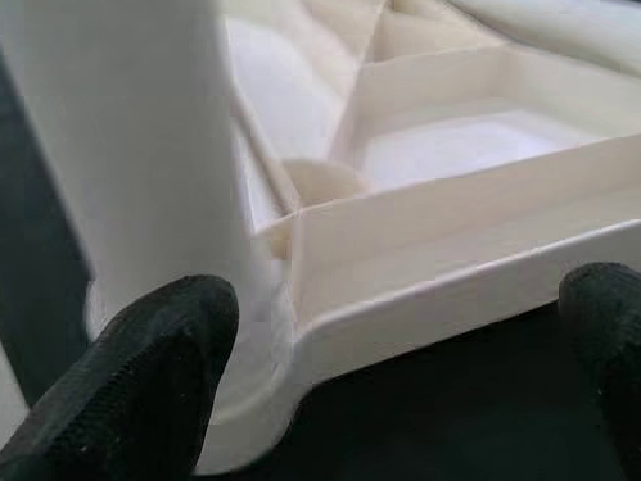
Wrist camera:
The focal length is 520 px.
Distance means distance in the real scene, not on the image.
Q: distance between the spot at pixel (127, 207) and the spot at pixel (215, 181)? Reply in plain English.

The 3D distance between the spot at pixel (127, 207) and the spot at pixel (215, 181) comes to 1.7 centimeters.

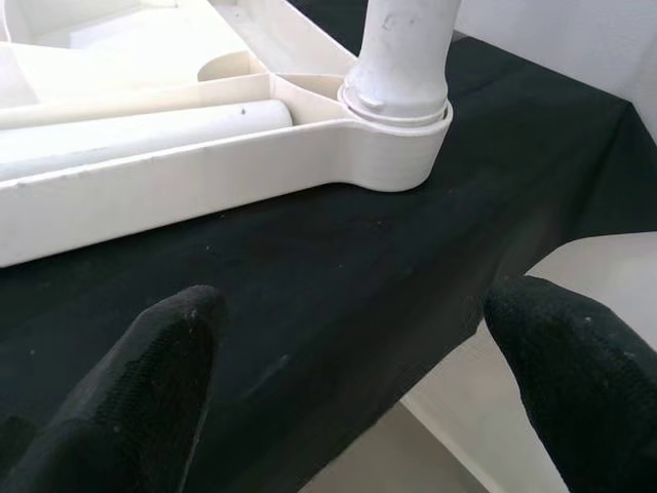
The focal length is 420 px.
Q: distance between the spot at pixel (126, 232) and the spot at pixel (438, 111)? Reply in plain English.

The 3D distance between the spot at pixel (126, 232) and the spot at pixel (438, 111) comes to 14.2 centimeters.

